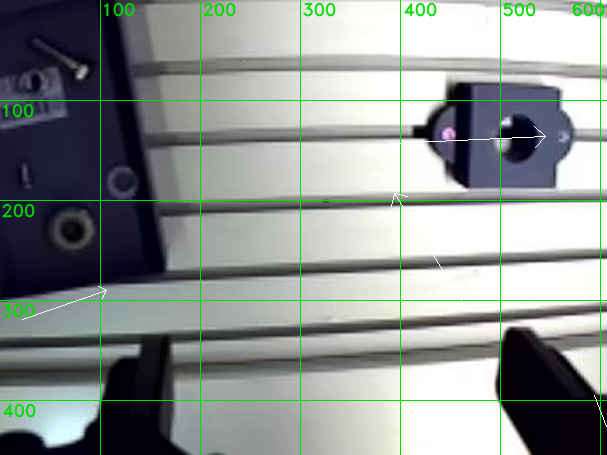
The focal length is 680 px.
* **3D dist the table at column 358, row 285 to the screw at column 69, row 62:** 26 cm
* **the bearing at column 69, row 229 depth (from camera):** 46 cm
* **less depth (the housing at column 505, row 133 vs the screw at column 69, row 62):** The screw
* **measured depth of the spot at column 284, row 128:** 48 cm
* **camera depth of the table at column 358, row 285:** 51 cm
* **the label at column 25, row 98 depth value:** 43 cm
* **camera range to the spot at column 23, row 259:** 46 cm
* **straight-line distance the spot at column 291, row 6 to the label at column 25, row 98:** 19 cm
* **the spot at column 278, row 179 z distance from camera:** 48 cm
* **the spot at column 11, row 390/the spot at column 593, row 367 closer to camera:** The spot at column 11, row 390
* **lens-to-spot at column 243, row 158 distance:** 47 cm
